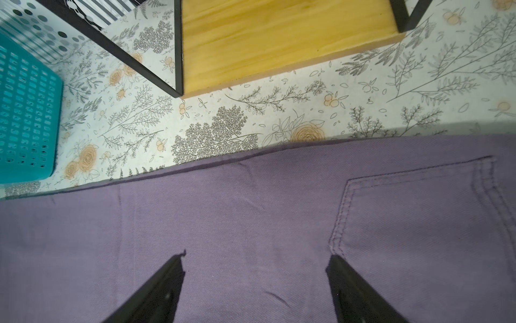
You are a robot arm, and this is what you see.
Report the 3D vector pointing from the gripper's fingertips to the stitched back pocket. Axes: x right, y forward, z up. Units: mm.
(152, 79, 4)
